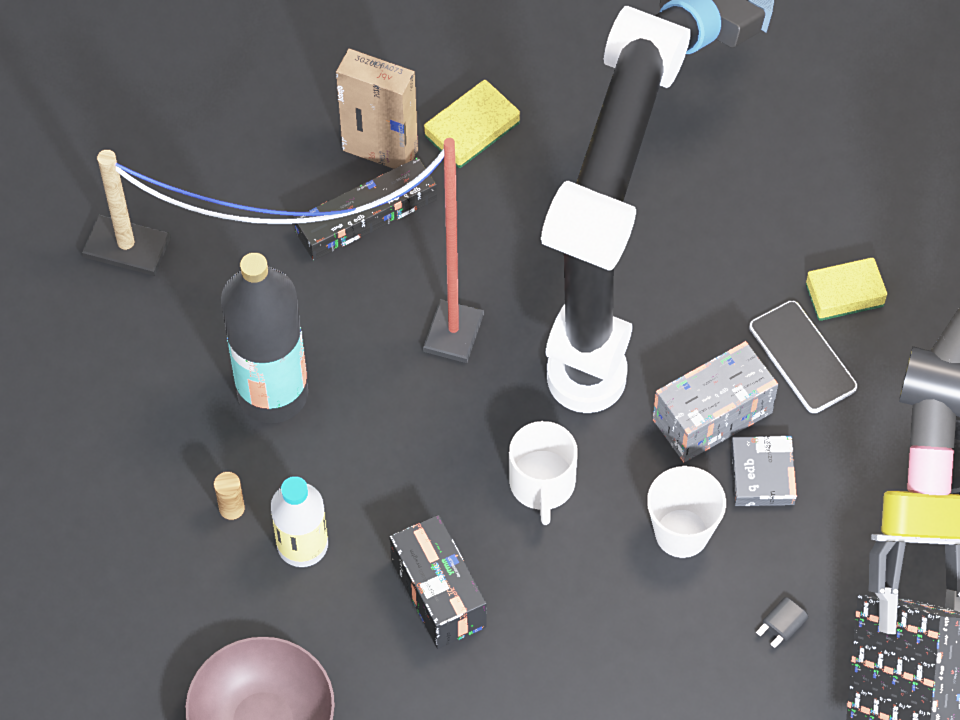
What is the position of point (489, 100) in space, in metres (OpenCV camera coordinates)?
(0.012, -0.338, 3.509)

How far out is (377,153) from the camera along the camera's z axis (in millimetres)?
3475

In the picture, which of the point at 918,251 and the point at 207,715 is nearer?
the point at 207,715

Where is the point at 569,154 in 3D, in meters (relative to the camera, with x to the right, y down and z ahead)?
(0.116, -0.267, 3.501)

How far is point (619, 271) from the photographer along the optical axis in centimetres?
341.8

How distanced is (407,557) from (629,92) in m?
0.60

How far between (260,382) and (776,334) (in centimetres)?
65.0

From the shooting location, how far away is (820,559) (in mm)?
3227

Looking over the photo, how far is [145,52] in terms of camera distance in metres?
3.58

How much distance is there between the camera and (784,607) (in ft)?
10.42

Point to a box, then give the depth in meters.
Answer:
(763,471), 3.254 meters

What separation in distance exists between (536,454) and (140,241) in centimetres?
58.1

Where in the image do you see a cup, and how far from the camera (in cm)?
[685,509], 325.3 cm

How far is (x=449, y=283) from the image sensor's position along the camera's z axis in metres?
3.25

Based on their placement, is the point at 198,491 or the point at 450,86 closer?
the point at 198,491

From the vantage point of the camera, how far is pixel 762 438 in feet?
10.75

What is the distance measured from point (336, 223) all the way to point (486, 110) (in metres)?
0.26

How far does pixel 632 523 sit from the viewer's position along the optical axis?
3.25 meters

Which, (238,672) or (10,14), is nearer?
(238,672)
